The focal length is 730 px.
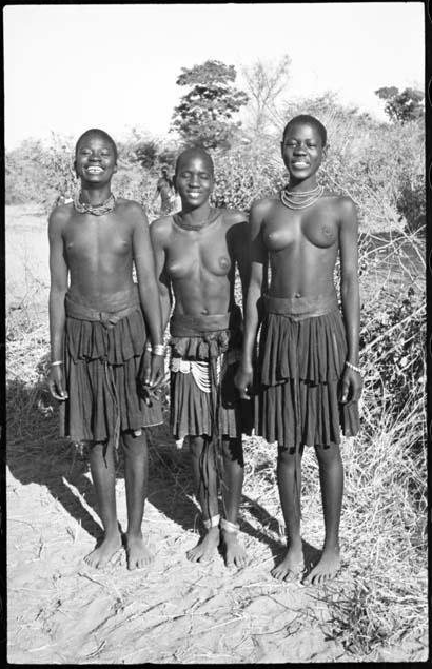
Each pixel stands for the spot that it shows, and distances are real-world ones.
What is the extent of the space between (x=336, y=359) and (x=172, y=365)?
0.73 metres

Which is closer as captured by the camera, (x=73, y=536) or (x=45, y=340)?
(x=73, y=536)

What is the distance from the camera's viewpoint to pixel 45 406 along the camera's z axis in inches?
192

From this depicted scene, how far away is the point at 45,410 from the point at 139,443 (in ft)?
6.15

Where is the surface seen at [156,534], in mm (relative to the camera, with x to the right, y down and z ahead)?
(-280, 940, 3444)

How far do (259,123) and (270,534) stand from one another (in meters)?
10.0

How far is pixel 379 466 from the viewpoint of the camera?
11.7 feet

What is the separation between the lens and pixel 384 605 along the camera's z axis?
2730 millimetres

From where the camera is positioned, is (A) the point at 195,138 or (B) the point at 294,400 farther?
(A) the point at 195,138

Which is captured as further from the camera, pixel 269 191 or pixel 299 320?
pixel 269 191

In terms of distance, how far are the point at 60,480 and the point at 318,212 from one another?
223 centimetres

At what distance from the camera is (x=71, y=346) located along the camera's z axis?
2.95 m

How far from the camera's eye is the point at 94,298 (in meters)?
2.91

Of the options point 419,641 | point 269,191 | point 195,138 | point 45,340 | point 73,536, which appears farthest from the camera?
point 195,138

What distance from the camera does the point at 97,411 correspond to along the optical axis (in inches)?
117

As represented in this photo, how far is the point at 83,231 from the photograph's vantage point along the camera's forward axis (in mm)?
2870

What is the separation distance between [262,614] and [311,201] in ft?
5.13

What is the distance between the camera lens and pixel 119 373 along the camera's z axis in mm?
2994

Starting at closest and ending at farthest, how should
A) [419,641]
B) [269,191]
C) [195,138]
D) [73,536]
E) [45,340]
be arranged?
1. [419,641]
2. [73,536]
3. [45,340]
4. [269,191]
5. [195,138]

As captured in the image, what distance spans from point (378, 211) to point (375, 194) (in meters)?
0.73

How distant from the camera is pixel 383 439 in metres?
3.69

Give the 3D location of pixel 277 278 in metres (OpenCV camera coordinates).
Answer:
(0.23, -0.21, 2.76)

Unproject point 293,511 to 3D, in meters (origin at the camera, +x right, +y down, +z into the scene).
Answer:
(0.31, 0.72, 2.97)
